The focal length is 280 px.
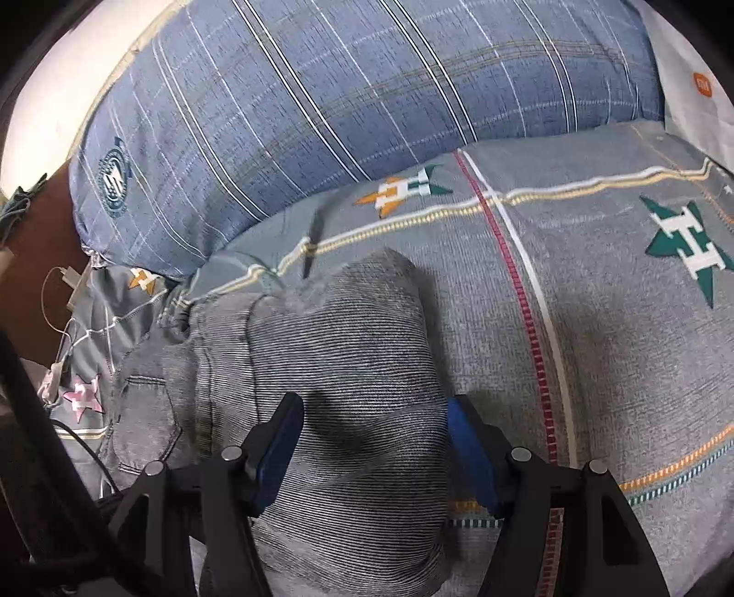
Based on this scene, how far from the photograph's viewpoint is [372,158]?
321 millimetres

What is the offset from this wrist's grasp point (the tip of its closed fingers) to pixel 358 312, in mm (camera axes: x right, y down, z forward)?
(-7, -41, 11)

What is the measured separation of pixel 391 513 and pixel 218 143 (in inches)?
17.56

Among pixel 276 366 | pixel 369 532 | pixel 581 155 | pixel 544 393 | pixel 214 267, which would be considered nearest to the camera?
pixel 369 532

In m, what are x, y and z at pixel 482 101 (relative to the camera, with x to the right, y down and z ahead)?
(0.132, -0.262, 0.241)

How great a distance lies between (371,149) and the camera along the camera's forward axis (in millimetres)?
310

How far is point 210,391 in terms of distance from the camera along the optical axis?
17.3cm

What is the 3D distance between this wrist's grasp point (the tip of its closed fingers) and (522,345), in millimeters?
83

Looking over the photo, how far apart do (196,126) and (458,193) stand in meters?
0.38

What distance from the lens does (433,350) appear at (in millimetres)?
158

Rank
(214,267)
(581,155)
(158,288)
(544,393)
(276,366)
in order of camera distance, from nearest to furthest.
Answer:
(544,393) < (276,366) < (581,155) < (214,267) < (158,288)

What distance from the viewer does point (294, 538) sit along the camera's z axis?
9.5cm

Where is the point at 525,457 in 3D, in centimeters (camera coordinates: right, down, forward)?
(4.8, 4.2, 7.1)

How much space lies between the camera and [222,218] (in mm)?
381

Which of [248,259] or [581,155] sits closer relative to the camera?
[581,155]

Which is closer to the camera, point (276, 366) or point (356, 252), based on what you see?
point (276, 366)

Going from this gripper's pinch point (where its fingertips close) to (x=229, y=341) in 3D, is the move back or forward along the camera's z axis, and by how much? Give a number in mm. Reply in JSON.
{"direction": "forward", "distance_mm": 47}

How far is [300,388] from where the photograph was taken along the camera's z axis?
13.6cm

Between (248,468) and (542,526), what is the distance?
82 mm

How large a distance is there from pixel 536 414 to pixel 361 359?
90 millimetres

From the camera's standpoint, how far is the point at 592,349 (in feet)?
0.37

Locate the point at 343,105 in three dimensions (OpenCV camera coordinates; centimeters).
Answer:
(-3.3, -25.9, 26.5)

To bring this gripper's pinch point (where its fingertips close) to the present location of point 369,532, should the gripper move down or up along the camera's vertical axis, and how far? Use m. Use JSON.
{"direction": "down", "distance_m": 0.046}

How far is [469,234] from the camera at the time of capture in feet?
0.62

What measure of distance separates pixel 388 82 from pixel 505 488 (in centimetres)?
37.0

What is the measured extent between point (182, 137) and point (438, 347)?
45.6 centimetres

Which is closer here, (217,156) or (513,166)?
(513,166)
